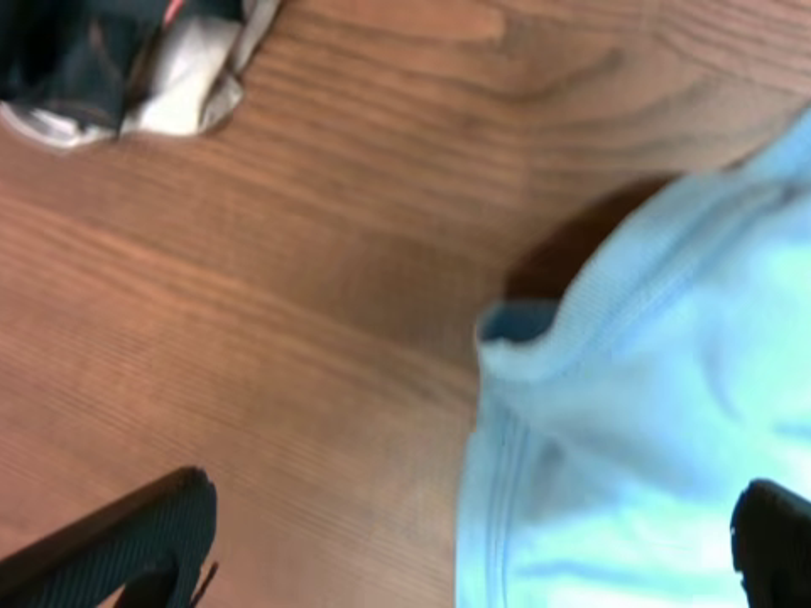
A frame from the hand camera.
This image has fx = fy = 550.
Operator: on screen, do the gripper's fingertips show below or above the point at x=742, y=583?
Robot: above
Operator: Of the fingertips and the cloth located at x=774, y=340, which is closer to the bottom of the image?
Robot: the fingertips
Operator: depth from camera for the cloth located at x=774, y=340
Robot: roughly 7.1 in
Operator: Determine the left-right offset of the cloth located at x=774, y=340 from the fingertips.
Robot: right by 3.9 in
